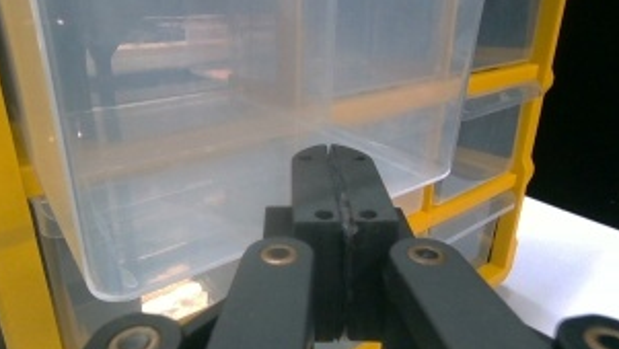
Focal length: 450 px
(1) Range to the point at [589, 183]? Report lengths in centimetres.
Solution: 115.4
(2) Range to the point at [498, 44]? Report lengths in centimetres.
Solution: 32.1
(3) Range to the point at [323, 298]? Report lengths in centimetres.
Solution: 8.8
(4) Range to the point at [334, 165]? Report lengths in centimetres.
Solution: 12.8
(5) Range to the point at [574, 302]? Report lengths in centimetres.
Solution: 42.7
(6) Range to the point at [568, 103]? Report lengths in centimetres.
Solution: 112.6
